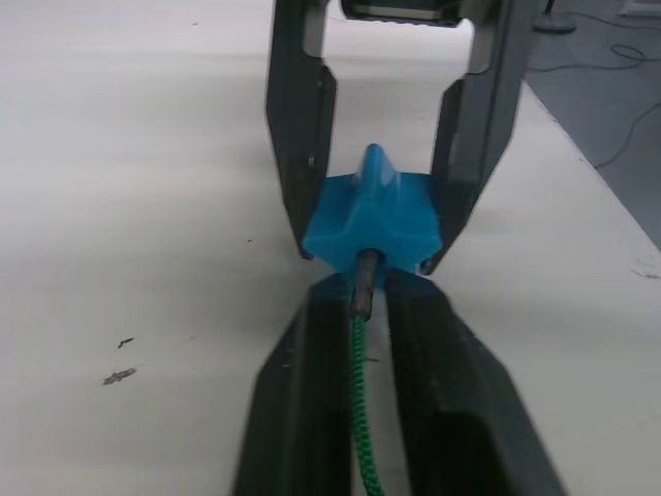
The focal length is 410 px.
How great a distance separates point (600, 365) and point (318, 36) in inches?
4.40

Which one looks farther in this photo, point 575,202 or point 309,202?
point 575,202

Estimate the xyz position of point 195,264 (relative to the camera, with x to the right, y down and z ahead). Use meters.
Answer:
(-0.043, 0.005, 0.128)

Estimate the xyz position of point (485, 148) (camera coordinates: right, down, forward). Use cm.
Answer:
(3.7, -2.3, 9.7)

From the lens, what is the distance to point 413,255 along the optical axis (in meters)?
0.10

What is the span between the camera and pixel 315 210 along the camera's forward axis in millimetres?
106

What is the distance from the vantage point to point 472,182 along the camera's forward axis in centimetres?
9.8

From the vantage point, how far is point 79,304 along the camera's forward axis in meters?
0.12

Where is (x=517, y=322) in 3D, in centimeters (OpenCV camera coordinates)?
(5.3, 2.1, 11.5)

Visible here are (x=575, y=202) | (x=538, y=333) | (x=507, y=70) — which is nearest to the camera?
(x=507, y=70)

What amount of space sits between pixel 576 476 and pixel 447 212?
6.5cm

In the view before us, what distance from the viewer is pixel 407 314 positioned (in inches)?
3.01

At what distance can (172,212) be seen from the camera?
0.475 feet

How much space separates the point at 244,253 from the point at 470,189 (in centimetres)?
7.2

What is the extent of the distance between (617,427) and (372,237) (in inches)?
2.88

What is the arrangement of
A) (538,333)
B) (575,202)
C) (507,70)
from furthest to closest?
1. (575,202)
2. (538,333)
3. (507,70)

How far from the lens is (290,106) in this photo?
10.0 centimetres

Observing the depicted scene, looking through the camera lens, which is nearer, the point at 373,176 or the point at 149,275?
the point at 373,176

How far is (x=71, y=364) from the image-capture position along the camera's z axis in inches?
4.08

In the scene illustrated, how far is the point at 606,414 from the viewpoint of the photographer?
0.319 feet

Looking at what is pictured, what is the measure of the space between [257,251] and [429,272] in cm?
5.4

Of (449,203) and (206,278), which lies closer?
(449,203)

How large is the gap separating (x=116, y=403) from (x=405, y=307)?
73 millimetres
